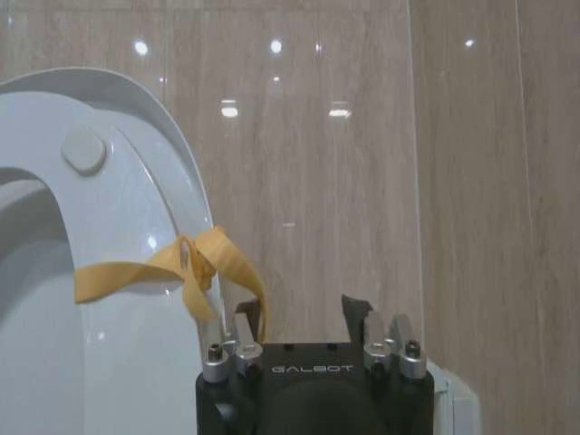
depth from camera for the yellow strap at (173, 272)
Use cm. 20cm.
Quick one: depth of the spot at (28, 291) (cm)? 26cm.
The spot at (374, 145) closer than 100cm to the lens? Yes.
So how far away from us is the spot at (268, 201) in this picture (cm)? 56cm.
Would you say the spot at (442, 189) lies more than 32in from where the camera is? No.
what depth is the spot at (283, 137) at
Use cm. 57cm.
